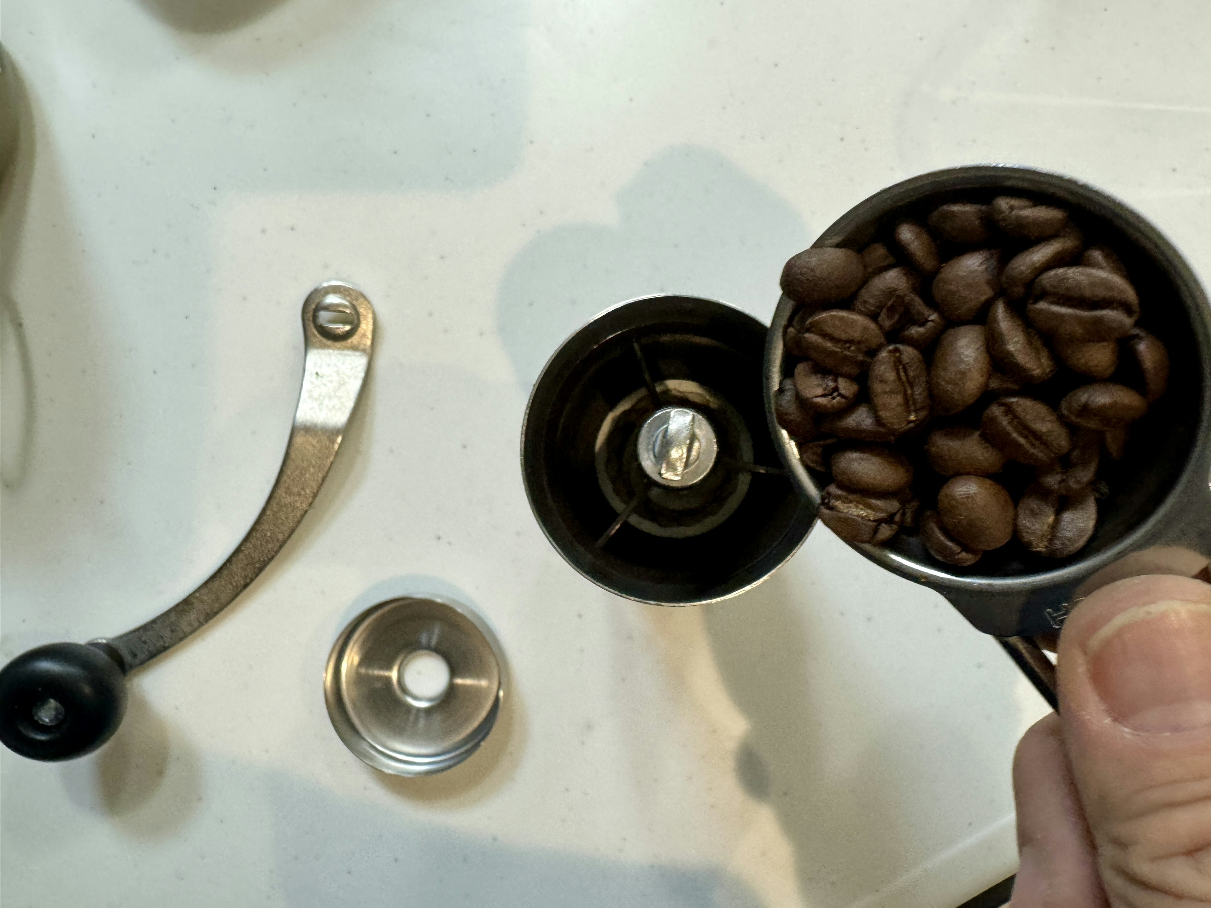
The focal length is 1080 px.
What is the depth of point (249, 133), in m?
0.28
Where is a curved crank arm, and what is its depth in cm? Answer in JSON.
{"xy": [292, 480], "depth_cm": 27.4}
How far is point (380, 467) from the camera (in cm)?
27.7
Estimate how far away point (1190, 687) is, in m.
0.19
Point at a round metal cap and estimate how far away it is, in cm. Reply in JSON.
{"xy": [413, 684], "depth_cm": 28.2}
